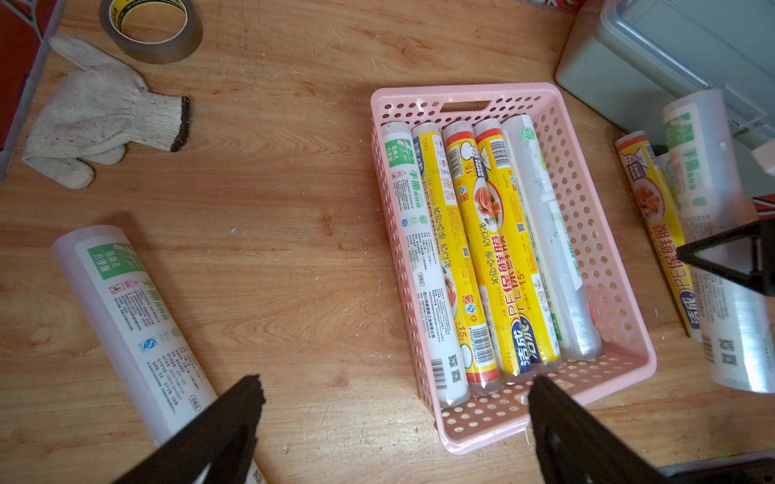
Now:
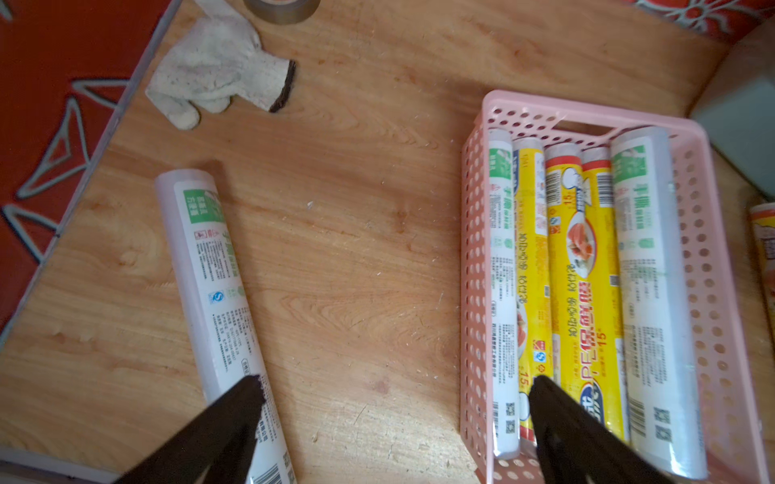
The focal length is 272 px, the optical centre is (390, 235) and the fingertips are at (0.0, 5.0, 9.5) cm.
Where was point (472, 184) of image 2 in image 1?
[382, 175]
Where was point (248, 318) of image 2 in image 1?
[190, 356]
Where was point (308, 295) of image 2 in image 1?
[251, 318]
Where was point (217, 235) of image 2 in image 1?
[137, 284]
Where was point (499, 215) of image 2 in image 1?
[410, 197]
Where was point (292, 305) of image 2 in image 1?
[236, 332]
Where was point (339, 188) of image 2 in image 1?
[260, 209]
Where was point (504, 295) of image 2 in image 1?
[428, 265]
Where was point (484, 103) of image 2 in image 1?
[372, 102]
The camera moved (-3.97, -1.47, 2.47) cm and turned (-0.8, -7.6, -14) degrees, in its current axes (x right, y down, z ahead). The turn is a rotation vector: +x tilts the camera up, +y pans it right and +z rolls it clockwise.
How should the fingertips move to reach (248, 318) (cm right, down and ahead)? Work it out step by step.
Match in image 1: (190, 356)
Lens distortion: small
With the camera's turn undone = (190, 356) rotated by (0.8, 7.6, 14) degrees = (221, 298)
Parallax in x = 221 - 248 = -27 px
Pixels from centre = 221 - 390 = -169 px
Depth = (focal length * move right - pixels from centre * move ahead) / parallax = (272 * (-3.97) - (-169) * 2.47) / (-27) = (-1079.84 - (-417.43)) / (-27) = -662.41 / (-27) = 24.5 cm
Right of the camera ≈ -12.8 cm
Down from the camera ≈ 7.1 cm
Offset = (right, down, depth) - fingertips = (-12.8, 7.1, 24.5) - (0.0, 5.0, 9.5) = (-12.8, 2.1, 15.0) cm
Between the fingers? no
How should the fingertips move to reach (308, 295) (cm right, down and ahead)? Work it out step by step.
Match in image 1: (251, 318)
Lens distortion: small
With the camera's turn undone = (251, 318) rotated by (0.8, 7.6, 14) degrees = (280, 280)
Parallax in x = 280 - 308 = -28 px
Pixels from centre = 280 - 390 = -110 px
Depth = (focal length * move right - pixels from centre * move ahead) / parallax = (272 * (-3.97) - (-110) * 2.47) / (-28) = (-1079.84 - (-271.7)) / (-28) = -808.14 / (-28) = 28.9 cm
Right of the camera ≈ -8.7 cm
Down from the camera ≈ 6.0 cm
Offset = (right, down, depth) - fingertips = (-8.7, 6.0, 28.9) - (0.0, 5.0, 9.5) = (-8.7, 1.0, 19.4) cm
Between the fingers? no
